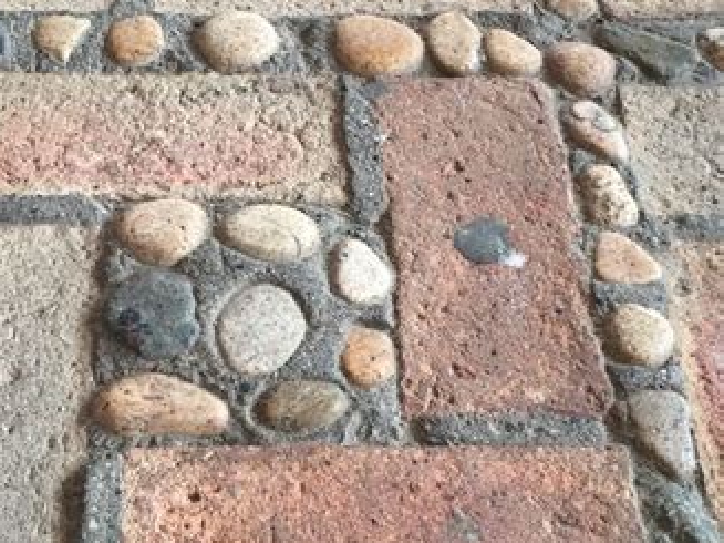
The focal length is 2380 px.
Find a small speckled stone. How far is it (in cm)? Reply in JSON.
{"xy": [160, 406], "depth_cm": 95.3}
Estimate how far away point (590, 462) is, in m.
0.940
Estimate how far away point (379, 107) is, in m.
1.075
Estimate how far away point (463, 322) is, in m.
0.988
